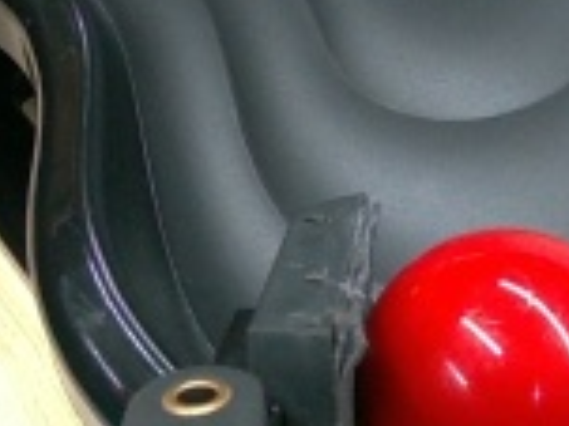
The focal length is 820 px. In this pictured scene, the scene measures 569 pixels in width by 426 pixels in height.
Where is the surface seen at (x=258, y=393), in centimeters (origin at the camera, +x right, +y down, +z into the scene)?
(-0.2, 1.5, 7.0)

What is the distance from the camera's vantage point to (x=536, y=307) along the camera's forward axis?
0.262 ft

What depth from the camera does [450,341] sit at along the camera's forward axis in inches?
3.16

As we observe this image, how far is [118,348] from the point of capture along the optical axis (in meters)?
0.108

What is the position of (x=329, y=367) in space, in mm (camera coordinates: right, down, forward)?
(4, 14, 73)

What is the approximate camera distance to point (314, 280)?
0.085m

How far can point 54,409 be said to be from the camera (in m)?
0.232

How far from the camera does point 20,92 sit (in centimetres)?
30.4

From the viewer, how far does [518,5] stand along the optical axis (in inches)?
6.02

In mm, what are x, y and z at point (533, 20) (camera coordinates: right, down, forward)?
(47, -37, 151)

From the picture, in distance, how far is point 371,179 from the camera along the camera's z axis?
155mm

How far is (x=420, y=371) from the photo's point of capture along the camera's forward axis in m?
0.080
